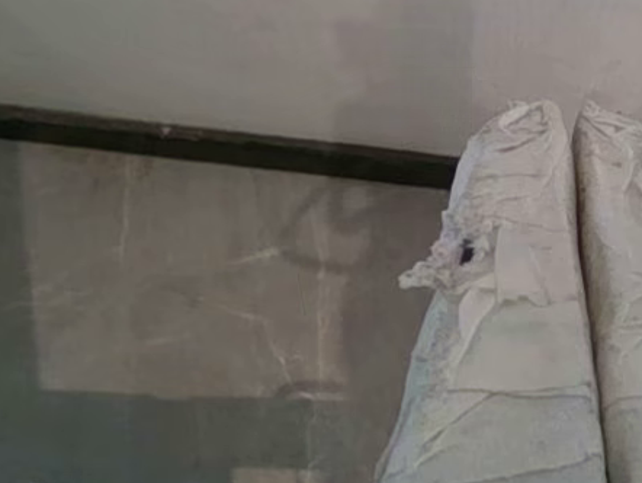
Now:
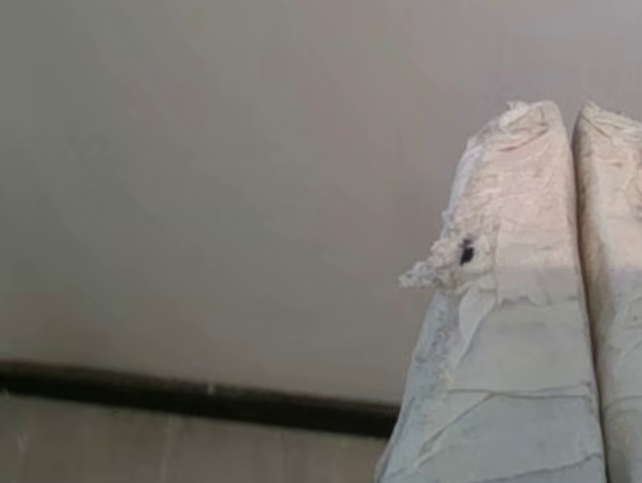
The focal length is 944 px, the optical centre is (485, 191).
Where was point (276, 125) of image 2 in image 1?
out of view
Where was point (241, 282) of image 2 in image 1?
[178, 31]
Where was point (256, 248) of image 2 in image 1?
out of view
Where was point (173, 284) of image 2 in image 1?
[95, 30]
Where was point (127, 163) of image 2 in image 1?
out of view
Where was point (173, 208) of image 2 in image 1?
out of view
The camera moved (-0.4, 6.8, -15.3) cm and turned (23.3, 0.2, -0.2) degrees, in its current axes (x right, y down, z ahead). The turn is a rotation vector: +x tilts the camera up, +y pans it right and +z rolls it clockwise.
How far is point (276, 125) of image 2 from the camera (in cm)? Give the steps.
Match in image 1: out of view, so can't triangulate
Depth by eye ~ 59.3 cm
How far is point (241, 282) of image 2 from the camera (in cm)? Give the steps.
Match in image 1: (178, 31)
Lens distortion: small
Without the rotation = (178, 31) rotated by (-23.3, -0.2, 0.2) degrees = (170, 420)
Parallax in y = 420 - 282 = 138 px
Pixels from centre = 420 - 191 = 229 px
Depth = (focal length * move down - pixels from centre * move ahead) / parallax = (944 * 6.8 - 229 * (-15.3)) / 138 = (6419.2 - (-3503.7)) / 138 = 9922.9 / 138 = 71.9 cm
